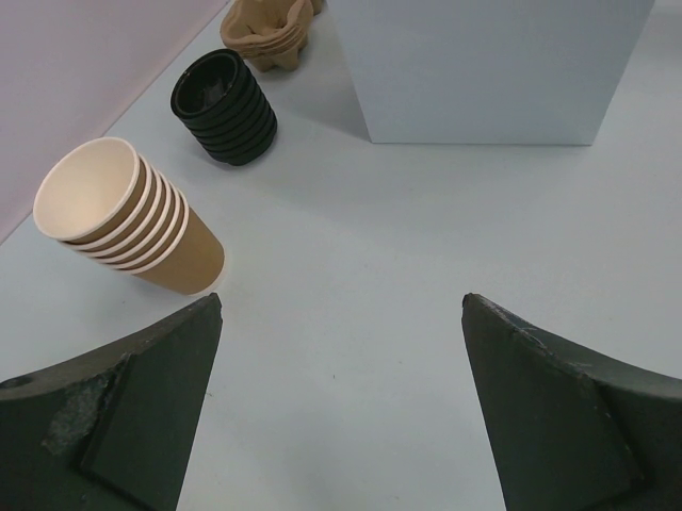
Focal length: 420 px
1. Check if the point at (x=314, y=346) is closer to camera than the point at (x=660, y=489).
nope
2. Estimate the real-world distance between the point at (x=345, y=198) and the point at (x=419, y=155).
Roughly 9 centimetres.
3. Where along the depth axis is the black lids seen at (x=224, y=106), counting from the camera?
The black lids seen at (x=224, y=106) sits about 41 centimetres away.
